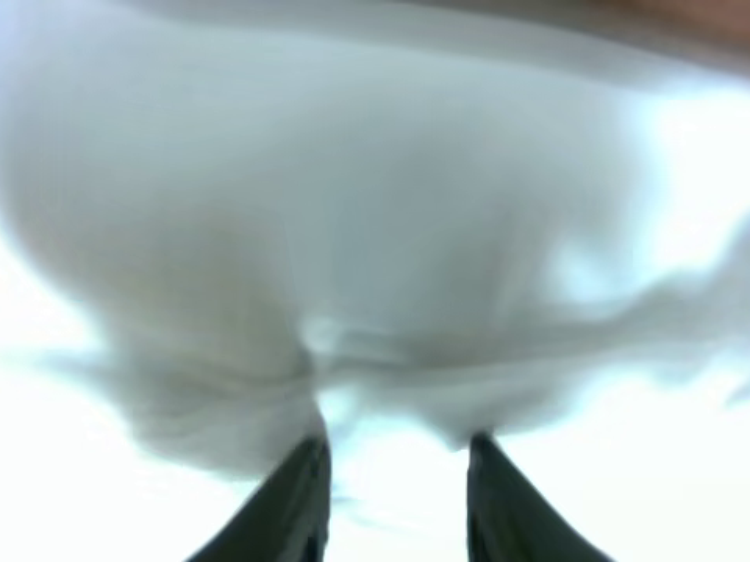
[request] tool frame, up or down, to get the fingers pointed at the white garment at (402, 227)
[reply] up
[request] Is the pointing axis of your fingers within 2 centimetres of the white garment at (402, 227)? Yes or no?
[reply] no
